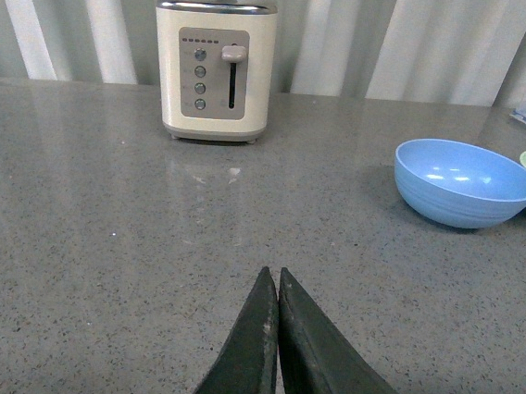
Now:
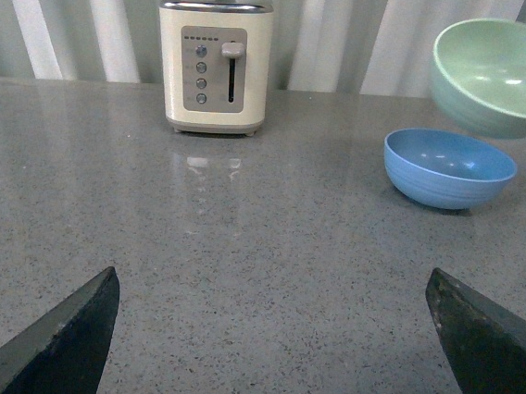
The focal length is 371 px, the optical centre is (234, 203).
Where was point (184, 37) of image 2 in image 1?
[182, 39]
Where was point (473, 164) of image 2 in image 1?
[490, 179]
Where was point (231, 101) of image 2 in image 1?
[231, 107]
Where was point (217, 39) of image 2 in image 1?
[217, 41]
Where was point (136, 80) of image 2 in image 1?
[133, 82]
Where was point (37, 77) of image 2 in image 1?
[30, 77]
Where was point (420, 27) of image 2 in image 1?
[429, 29]
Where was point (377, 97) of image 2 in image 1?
[383, 101]
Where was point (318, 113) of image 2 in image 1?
[322, 118]
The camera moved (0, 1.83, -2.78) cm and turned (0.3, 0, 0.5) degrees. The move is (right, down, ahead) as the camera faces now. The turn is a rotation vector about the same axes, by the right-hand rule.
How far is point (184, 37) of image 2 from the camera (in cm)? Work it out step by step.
Match in image 1: (182, 39)
Lens distortion: small
With the camera's turn undone = (182, 39) rotated by (-0.3, 0, -0.5) degrees = (181, 42)
Parallax in y = 42 - 37 = 5 px, too small to triangulate
Depth ~ 46.9 cm
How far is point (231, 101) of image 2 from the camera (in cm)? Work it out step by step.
Match in image 1: (231, 107)
Lens distortion: small
With the camera's turn undone = (231, 107) rotated by (-0.3, 0, -0.5) degrees = (230, 109)
Parallax in y = 109 - 101 = 8 px, too small to triangulate
Depth ~ 51.3 cm
